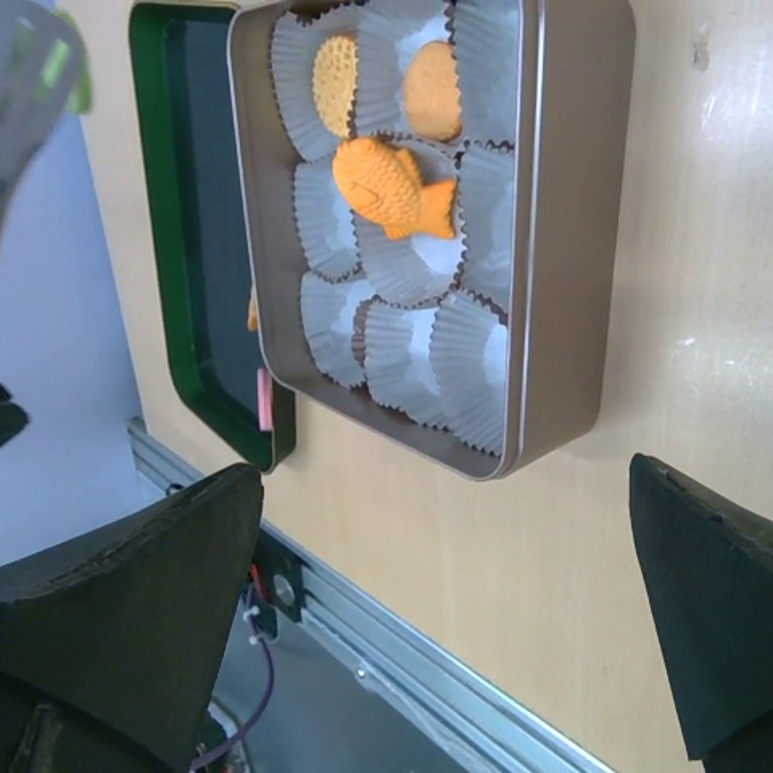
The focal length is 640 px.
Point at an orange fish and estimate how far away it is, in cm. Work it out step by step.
Location: (377, 177)
Edges: (336, 154), (453, 229)
Span in pixels = √((453 − 336)² + (229 − 154)²) = 139 px
Actual span ≈ 6.0 cm
Distance = focal length × actual span ÷ span in pixels = 640 × 6.0 ÷ 139 = 27.6 cm
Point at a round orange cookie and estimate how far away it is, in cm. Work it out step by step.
Location: (432, 79)
Edges: (427, 44), (435, 139)
Span in pixels = √((435 − 427)² + (139 − 44)²) = 95 px
Actual span ≈ 3.9 cm
Distance = focal length × actual span ÷ span in pixels = 640 × 3.9 ÷ 95 = 26.3 cm
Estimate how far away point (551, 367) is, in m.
0.237
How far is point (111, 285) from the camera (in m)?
0.724
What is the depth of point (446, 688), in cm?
42.5
